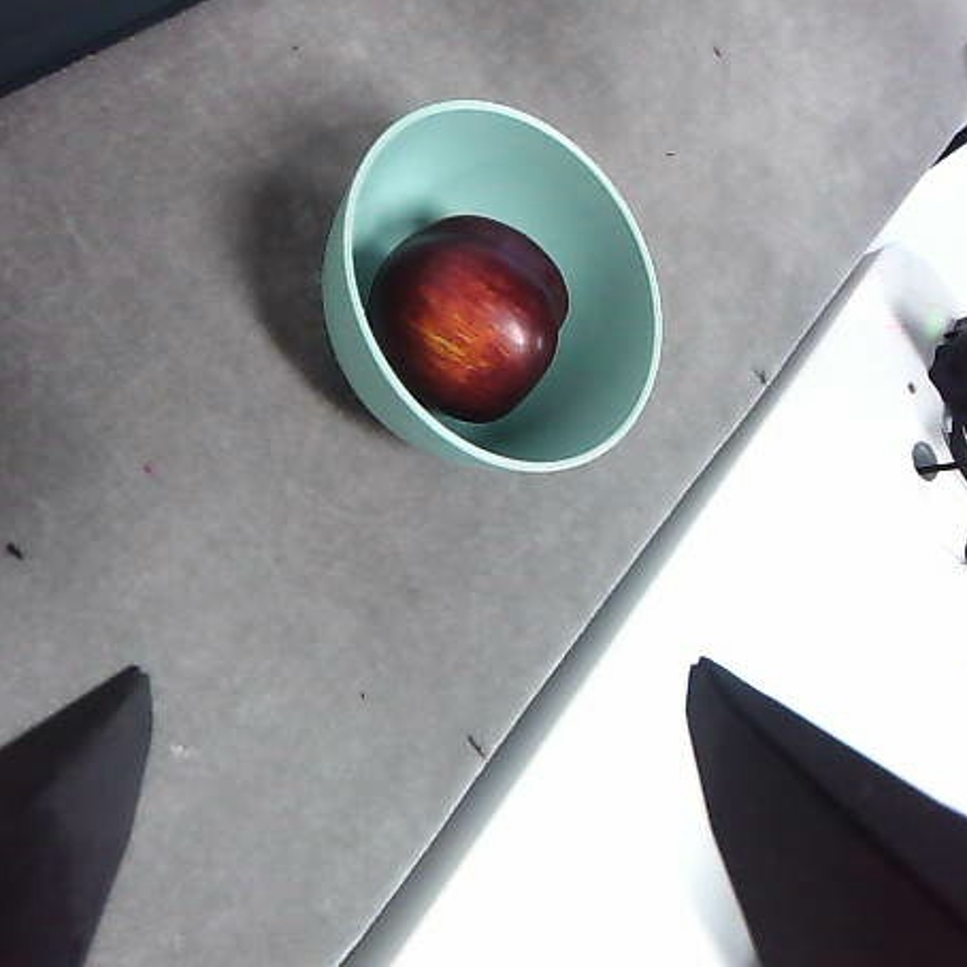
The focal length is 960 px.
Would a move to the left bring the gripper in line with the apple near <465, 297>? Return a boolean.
False
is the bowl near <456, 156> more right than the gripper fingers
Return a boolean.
True
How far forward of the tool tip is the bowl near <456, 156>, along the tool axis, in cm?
~24.0 cm
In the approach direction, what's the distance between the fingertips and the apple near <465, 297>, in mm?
~183 mm
